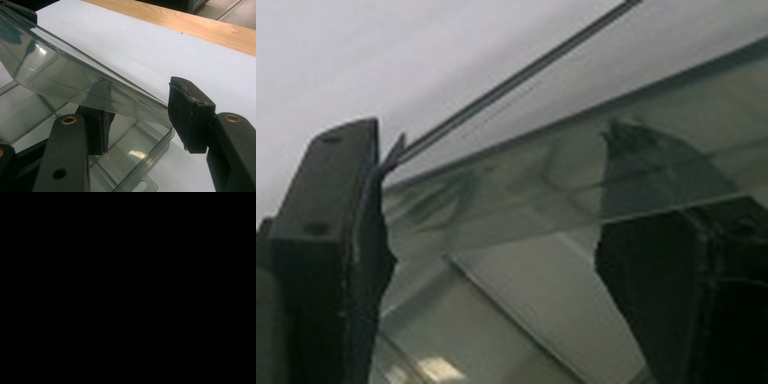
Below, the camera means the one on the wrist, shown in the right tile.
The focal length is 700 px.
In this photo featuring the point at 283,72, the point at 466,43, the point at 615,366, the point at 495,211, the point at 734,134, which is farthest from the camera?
the point at 466,43

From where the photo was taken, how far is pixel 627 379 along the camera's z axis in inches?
7.64

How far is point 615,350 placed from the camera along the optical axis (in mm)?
199

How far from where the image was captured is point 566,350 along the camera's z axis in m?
0.20

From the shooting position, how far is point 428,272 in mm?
200

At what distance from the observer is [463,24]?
0.28 meters

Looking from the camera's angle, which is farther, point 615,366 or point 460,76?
point 460,76

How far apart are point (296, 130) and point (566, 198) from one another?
0.505 feet

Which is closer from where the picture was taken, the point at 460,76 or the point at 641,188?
the point at 641,188

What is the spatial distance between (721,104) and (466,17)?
0.22 meters

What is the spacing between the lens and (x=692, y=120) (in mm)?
75

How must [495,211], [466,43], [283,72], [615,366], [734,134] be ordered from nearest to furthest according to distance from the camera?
[734,134]
[495,211]
[615,366]
[283,72]
[466,43]

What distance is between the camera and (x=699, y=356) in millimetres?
81

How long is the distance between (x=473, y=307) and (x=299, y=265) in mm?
126

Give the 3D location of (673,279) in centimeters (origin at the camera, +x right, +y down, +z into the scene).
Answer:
(1.9, 1.0, 8.6)

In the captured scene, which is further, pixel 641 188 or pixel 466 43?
pixel 466 43

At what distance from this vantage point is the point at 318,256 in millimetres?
74

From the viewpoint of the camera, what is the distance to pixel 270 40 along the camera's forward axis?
243mm

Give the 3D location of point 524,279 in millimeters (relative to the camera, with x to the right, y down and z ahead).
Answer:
(3, 25, 207)

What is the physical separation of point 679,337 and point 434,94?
0.18 meters

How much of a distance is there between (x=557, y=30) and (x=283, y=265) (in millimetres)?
229

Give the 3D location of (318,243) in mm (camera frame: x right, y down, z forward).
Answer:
(-21, 6, 74)

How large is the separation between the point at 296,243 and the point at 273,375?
0.02m
